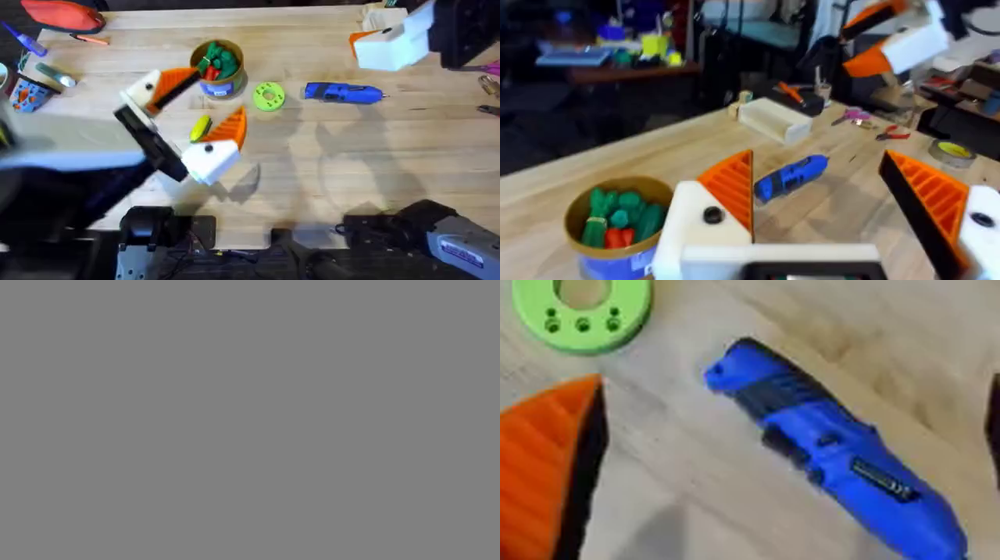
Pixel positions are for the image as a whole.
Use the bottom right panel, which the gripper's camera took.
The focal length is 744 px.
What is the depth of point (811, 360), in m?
0.530
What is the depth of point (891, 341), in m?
0.546
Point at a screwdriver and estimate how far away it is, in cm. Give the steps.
Pixel: (832, 457)
Opposite edges: (828, 494), (877, 435)
Size in the image = sqrt((877 - 828)**2 + (494 - 435)**2) = 77 px
Actual size ~ 5.0 cm
Distance = focal length * actual size / size in the image = 744 * 5.0 / 77 = 48.3 cm
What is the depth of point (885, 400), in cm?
53.3
